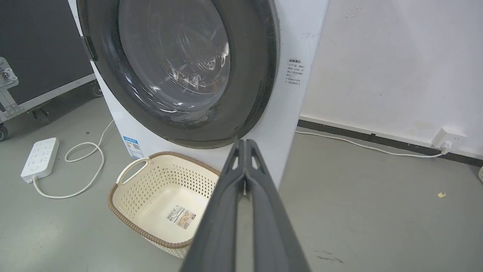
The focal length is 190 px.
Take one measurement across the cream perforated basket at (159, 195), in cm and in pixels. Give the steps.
True span ~ 26.0 cm
Edges: (142, 236), (179, 153)
Apparent span = sqrt((179 - 142)**2 + (236 - 153)**2) = 91 px
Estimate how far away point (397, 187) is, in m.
0.716
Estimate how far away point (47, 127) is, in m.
0.964
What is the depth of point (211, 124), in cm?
44.1
